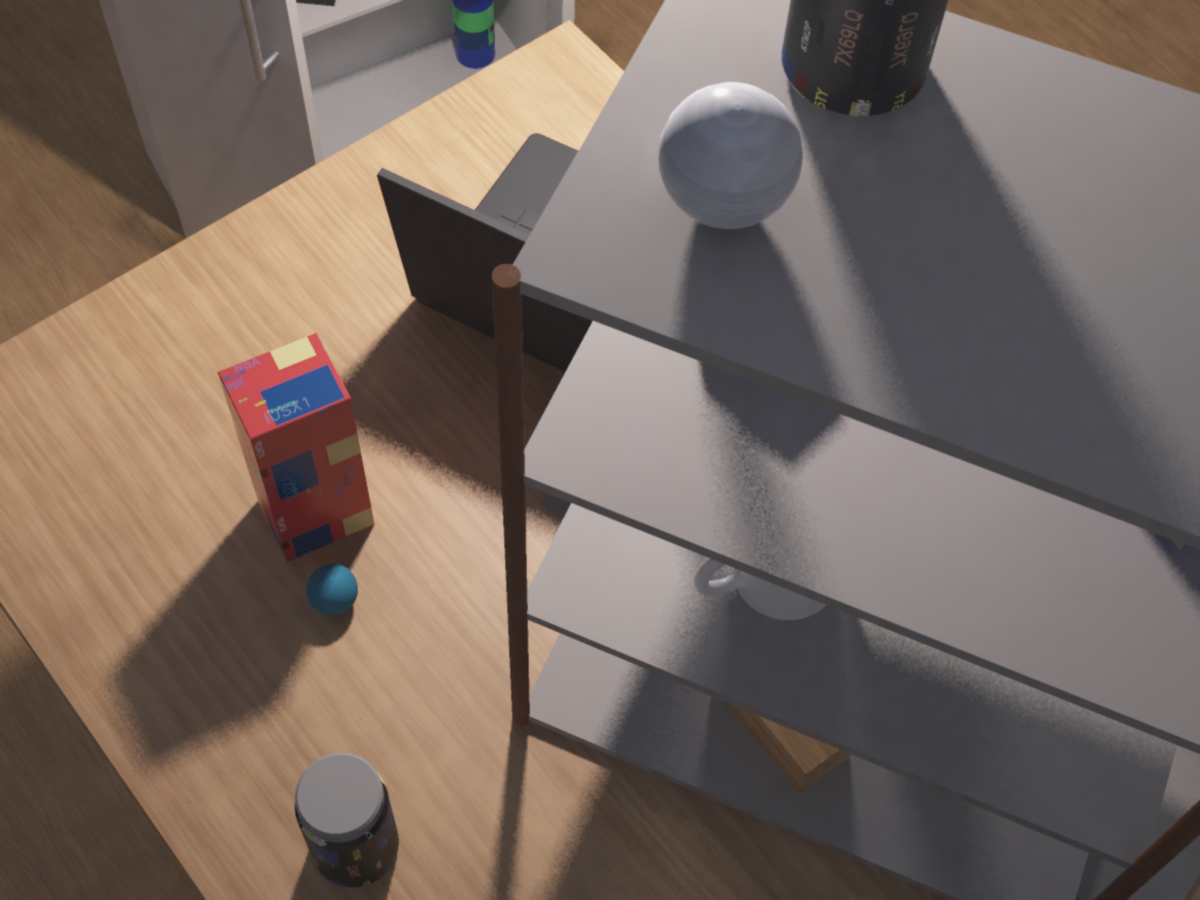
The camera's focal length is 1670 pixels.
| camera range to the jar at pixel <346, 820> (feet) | 3.6 |
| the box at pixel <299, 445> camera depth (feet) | 3.9 |
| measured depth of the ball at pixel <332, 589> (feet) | 4.2 |
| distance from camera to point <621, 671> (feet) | 4.2 |
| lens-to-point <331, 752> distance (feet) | 4.1 |
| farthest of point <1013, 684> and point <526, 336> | point <526, 336> |
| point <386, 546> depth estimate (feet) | 4.4 |
